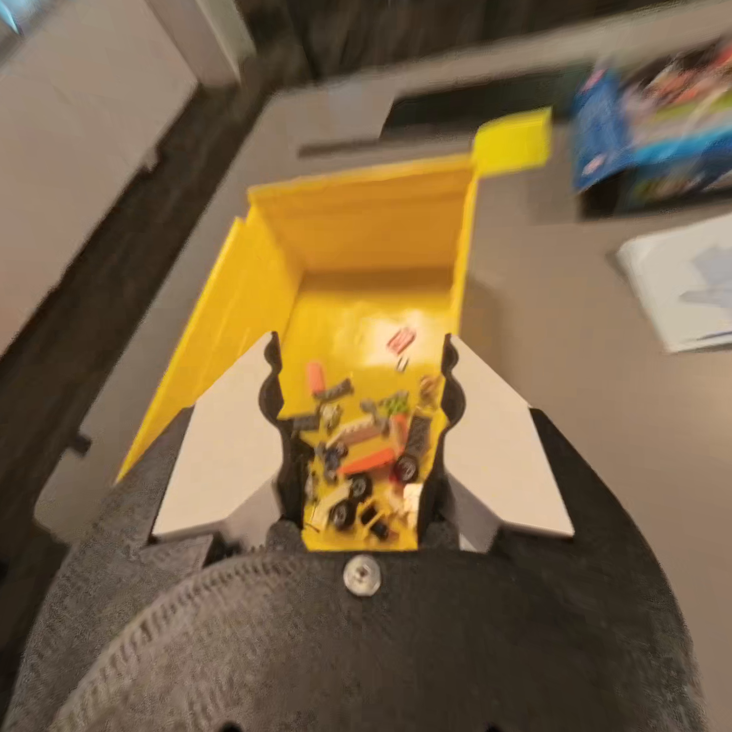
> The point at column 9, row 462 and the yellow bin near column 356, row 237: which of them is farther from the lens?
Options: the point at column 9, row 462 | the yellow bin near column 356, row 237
the point at column 9, row 462
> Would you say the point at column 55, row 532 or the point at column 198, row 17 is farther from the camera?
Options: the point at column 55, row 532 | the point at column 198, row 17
the point at column 198, row 17
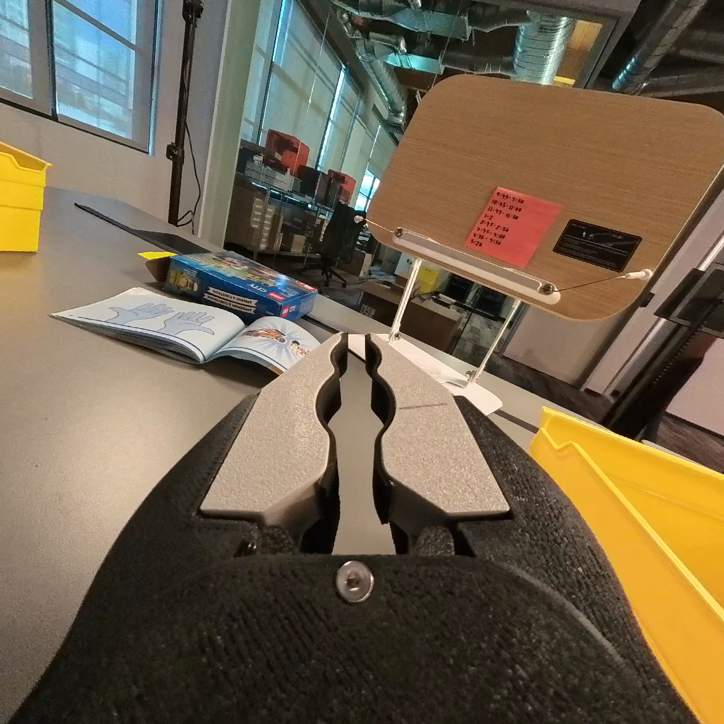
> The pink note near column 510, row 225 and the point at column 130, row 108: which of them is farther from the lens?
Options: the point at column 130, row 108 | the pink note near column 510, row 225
the point at column 130, row 108
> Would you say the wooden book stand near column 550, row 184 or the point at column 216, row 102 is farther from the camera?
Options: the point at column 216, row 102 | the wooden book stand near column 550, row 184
the point at column 216, row 102
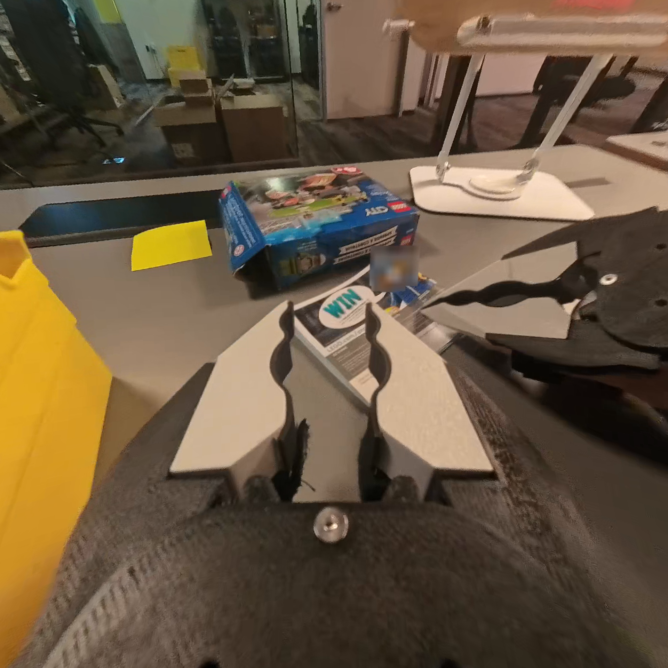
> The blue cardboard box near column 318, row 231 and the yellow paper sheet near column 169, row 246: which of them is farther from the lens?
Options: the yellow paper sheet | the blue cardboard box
the yellow paper sheet
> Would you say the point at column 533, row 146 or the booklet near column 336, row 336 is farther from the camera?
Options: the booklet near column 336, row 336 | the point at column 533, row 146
the point at column 533, row 146
